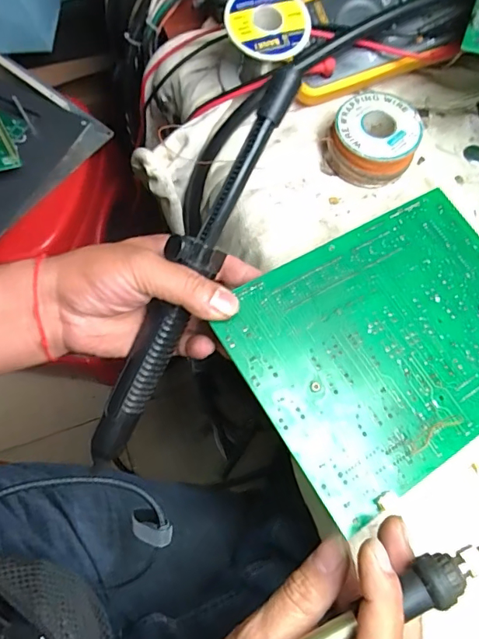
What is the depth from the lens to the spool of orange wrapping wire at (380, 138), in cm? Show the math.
Opposite edges: (326, 138), (422, 138)
Actual span across the line of sight ≈ 7.9 cm
Apparent span = 422 - 326 = 96 px
Focal length ≈ 470 px
Distance from the camera = focal length · actual span / apparent span = 470 · 7.9 / 96 = 38.7 cm
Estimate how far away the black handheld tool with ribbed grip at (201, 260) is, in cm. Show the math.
Opposite edges: (291, 64), (92, 461)
Actual span across the line of sight ≈ 29.5 cm
Apparent span = √((291 - 92)² + (461 - 64)²) = 444 px
Distance from the camera = focal length · actual span / apparent span = 470 · 29.5 / 444 = 31.2 cm
